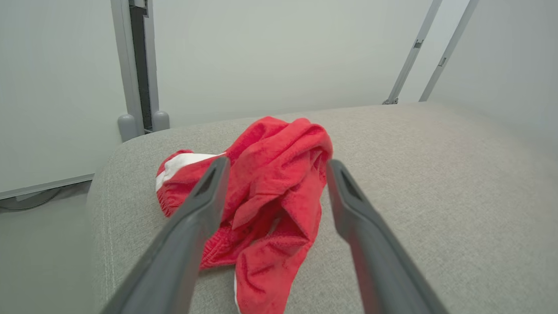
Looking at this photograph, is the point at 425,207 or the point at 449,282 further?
the point at 425,207

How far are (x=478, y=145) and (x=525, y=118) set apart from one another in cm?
49.9

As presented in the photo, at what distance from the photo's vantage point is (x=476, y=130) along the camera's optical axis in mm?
587

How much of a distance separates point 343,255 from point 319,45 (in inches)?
28.14

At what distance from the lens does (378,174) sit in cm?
35.1

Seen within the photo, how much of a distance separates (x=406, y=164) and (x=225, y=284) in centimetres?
31.8

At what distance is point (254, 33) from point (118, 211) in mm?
557

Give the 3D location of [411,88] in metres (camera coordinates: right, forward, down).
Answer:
(0.621, 1.137, -0.326)

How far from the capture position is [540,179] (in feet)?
1.446

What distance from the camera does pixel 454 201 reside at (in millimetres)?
331

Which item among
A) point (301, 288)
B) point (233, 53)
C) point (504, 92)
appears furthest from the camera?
point (504, 92)

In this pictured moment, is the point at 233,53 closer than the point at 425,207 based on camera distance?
No

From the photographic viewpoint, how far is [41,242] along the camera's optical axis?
54.6cm

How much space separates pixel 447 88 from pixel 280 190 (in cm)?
114.1

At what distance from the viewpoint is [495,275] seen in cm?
25.0

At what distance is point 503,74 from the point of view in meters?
0.818

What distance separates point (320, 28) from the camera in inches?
29.29

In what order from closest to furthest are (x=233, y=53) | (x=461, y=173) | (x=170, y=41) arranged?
(x=461, y=173) → (x=170, y=41) → (x=233, y=53)

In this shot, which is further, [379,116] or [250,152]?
[379,116]

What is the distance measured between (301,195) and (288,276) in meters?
0.066

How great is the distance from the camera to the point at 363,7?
30.68 inches

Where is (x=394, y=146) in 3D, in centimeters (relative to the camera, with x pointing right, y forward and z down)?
(20.1, 42.7, -1.8)

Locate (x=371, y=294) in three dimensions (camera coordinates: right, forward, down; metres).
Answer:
(0.024, 0.063, 0.036)
